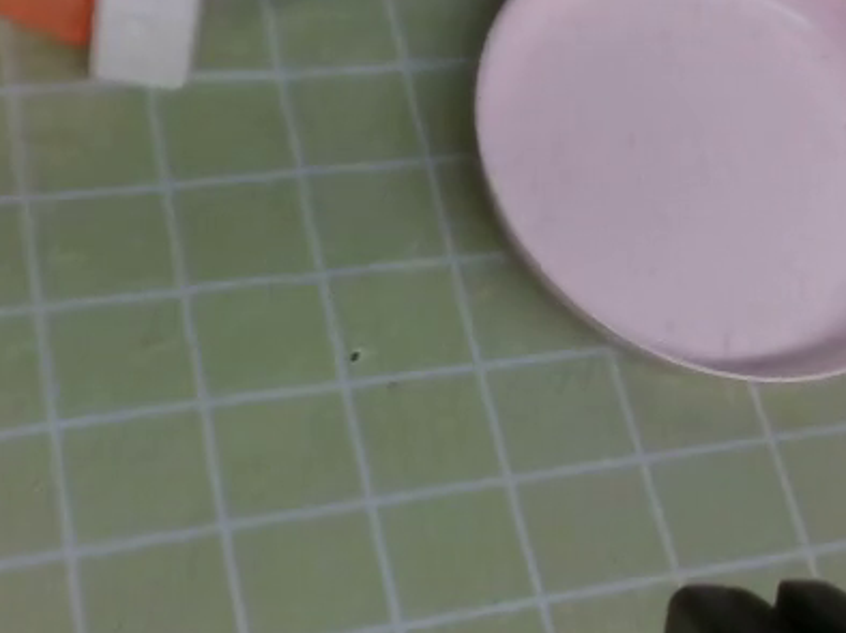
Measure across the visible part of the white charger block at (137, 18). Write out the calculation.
True size: about 3.4 cm
Opposite edges: (94, 12), (196, 27)
Size in the image = sqrt((196 - 94)^2 + (27 - 12)^2) = 103 px
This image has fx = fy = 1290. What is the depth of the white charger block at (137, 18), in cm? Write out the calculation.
Distance from the camera = focal length * true size / size in the image = 1290 * 3.4 / 103 = 42.6 cm
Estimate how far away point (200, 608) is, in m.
0.395
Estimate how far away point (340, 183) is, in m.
0.457
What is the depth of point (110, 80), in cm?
45.7
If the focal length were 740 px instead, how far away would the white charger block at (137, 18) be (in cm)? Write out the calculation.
Distance from the camera = focal length * true size / size in the image = 740 * 3.4 / 103 = 24.4 cm
